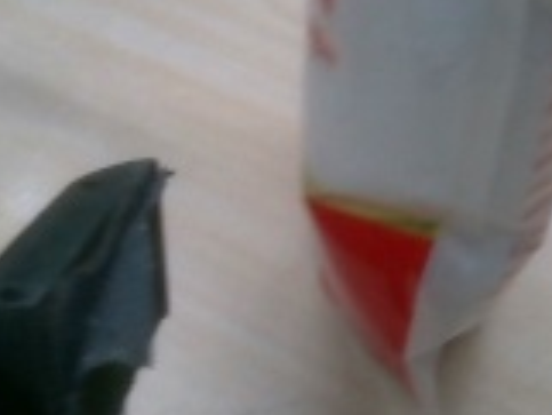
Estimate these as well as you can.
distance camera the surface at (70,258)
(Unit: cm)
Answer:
7
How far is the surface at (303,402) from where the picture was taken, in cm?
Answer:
18
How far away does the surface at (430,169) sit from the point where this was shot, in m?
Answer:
0.13
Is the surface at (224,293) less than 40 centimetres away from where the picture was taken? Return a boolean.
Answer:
True
